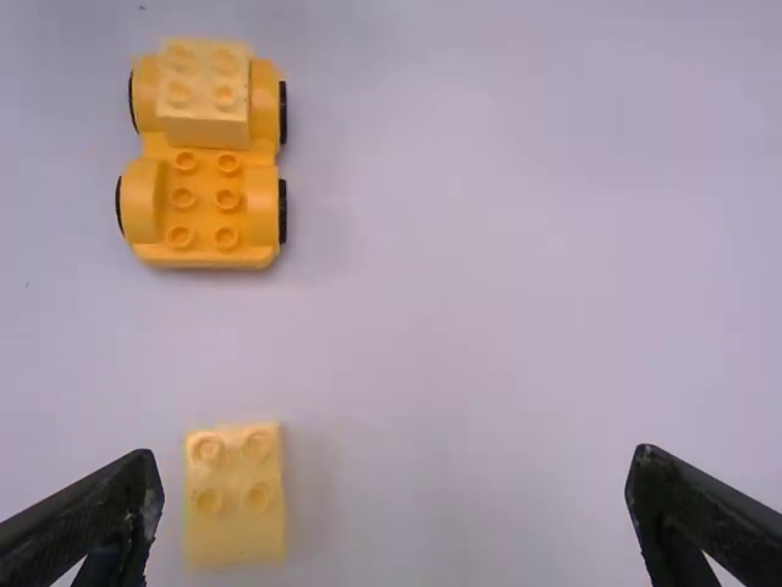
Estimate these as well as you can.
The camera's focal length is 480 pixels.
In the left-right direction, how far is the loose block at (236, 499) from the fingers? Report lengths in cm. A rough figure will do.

My estimate is 5 centimeters left.

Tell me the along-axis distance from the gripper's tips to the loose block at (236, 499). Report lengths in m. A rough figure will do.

Roughly 0.04 meters ahead of the tips.

